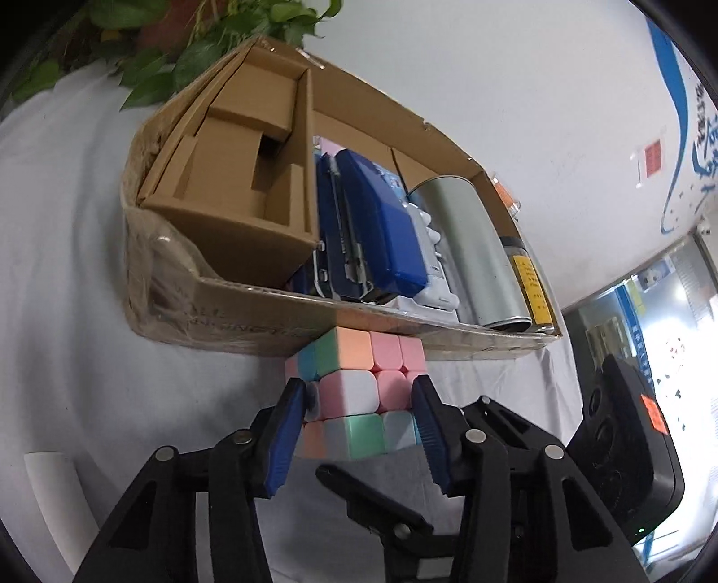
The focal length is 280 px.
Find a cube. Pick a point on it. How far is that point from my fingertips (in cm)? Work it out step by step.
Where the fingertips would meet: at (357, 380), depth ≈ 13.1 cm
Cube: at (359, 390), depth ≈ 11.1 cm
Forward = object depth − fingertip depth = 11.1 − 13.1 = -2.0 cm
Right of the fingertips ≈ 0.1 cm
Down from the fingertips ≈ -0.1 cm
Distance = √(forward² + right² + down²) = √((-2.0)² + 0.1² + (-0.1)²) = 2.0 cm
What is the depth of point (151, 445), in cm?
8.6
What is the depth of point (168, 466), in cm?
5.6
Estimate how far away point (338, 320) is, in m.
0.11
